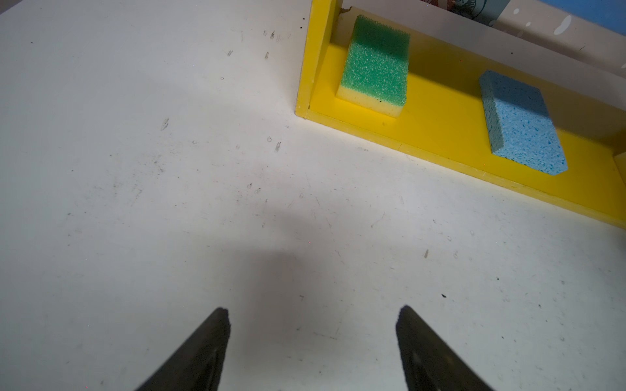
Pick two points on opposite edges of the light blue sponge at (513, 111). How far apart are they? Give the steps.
Physical span: about 12.5 cm
Opposite edges: (499, 73), (534, 169)
Span in the image = sqrt((534 - 499)^2 + (169 - 73)^2) = 102 px
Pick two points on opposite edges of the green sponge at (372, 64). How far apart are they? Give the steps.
Physical span: about 6.7 cm
Opposite edges: (346, 58), (408, 73)
Span in the image = sqrt((408 - 346)^2 + (73 - 58)^2) = 64 px
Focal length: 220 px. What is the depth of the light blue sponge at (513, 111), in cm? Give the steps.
Distance from the camera = focal length * physical span / span in the image = 220 * 12.5 / 102 = 27.0 cm
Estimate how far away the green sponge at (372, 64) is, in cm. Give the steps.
Distance from the camera = focal length * physical span / span in the image = 220 * 6.7 / 64 = 23.0 cm
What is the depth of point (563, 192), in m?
0.235
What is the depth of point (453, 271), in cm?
18.7
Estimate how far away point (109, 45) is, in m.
0.216
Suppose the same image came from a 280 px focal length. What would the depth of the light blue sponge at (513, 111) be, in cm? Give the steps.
Distance from the camera = focal length * physical span / span in the image = 280 * 12.5 / 102 = 34.3 cm
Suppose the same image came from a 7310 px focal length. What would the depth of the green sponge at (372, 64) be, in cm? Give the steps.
Distance from the camera = focal length * physical span / span in the image = 7310 * 6.7 / 64 = 765.3 cm
